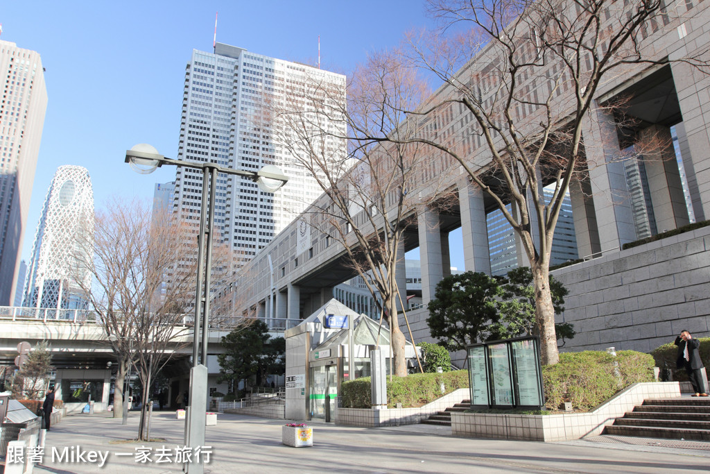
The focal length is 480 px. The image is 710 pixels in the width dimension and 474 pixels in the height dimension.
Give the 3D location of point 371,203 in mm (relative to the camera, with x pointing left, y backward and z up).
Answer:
(-627, -18625, 1281)

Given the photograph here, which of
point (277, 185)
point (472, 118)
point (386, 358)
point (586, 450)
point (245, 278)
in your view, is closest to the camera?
point (277, 185)

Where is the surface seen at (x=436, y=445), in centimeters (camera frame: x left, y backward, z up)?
(-170, -1007, -434)

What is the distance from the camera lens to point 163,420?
2600 cm

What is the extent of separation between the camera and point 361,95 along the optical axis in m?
15.4

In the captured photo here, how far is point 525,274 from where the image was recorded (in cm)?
2217

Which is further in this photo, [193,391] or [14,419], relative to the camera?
[14,419]

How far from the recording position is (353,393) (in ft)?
59.8

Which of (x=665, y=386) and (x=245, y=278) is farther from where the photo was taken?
(x=245, y=278)

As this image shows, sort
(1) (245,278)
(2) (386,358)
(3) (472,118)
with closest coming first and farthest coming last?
1. (2) (386,358)
2. (3) (472,118)
3. (1) (245,278)

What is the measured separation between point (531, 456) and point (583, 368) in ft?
12.7

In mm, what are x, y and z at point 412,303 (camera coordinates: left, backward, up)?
(-8645, -72250, -9939)

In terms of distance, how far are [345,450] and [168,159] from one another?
21.3 ft

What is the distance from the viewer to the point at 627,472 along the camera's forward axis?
6109 mm

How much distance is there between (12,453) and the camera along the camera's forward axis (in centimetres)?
593

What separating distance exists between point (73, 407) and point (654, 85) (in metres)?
46.0

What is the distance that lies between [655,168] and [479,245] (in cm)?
1132

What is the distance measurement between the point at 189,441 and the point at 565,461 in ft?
17.7

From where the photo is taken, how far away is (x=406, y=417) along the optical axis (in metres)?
16.5

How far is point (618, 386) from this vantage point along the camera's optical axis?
11.3 metres

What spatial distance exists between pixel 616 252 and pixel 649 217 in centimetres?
2179

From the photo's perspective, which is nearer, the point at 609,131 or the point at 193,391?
the point at 193,391

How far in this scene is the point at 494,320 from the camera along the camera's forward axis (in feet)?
70.3
